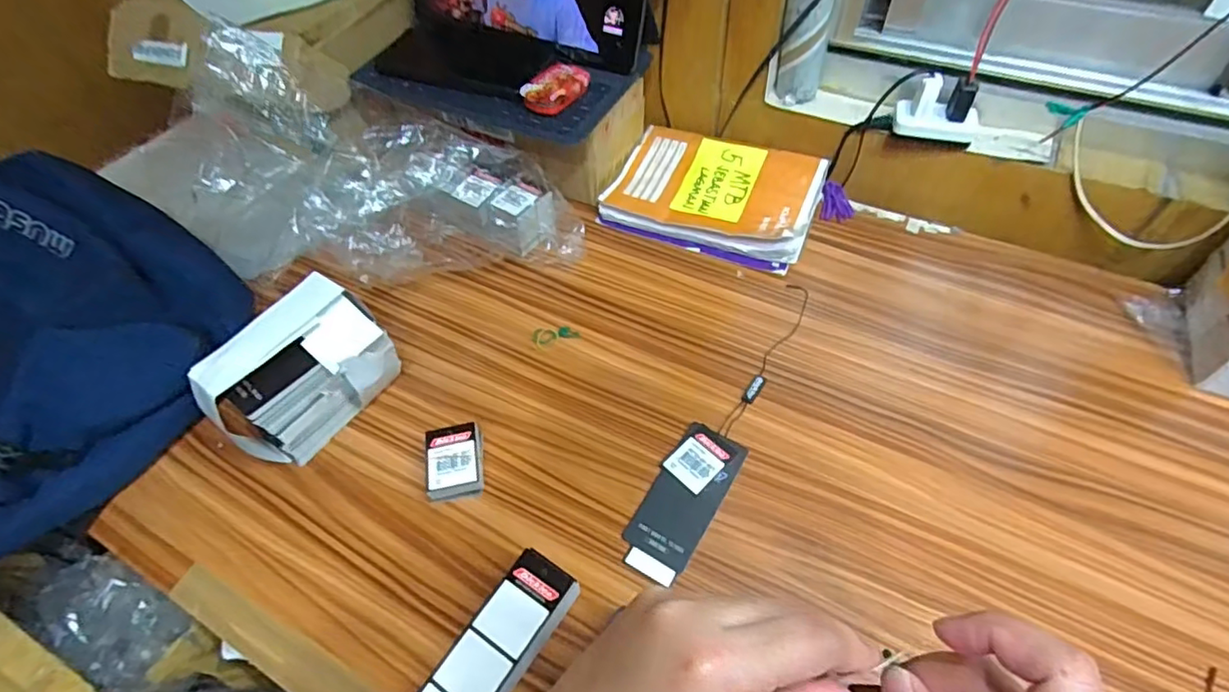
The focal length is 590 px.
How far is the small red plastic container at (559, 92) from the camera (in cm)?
55.6
